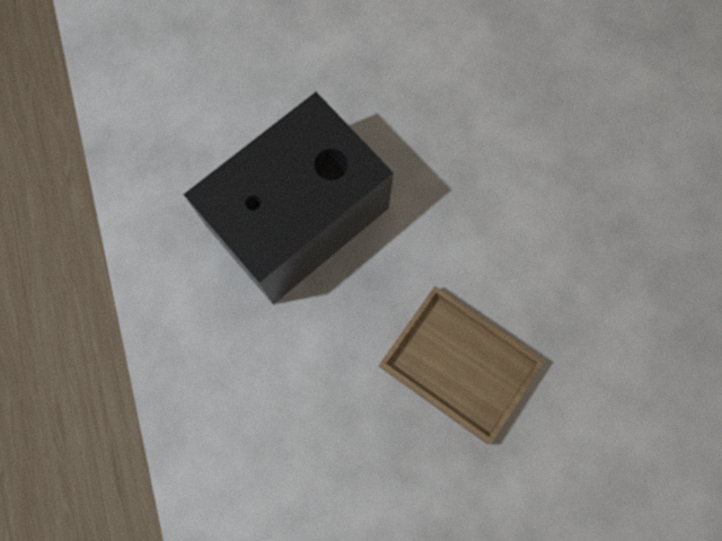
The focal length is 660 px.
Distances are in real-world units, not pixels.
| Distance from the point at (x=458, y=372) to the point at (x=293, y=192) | 19.5 cm |
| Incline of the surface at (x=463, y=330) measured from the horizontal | 0° |
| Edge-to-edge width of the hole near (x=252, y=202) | 1.2 cm |
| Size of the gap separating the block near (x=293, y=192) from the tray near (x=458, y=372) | 7.8 cm |
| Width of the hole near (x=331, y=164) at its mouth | 2.6 cm |
